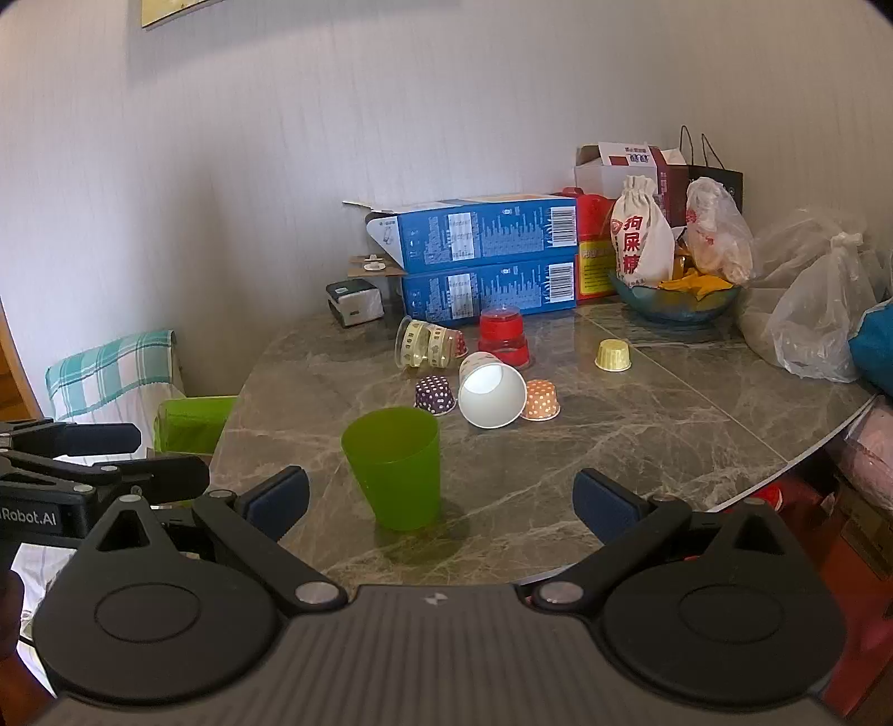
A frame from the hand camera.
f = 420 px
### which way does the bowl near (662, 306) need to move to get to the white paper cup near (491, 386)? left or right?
left

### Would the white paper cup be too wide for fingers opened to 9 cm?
nope

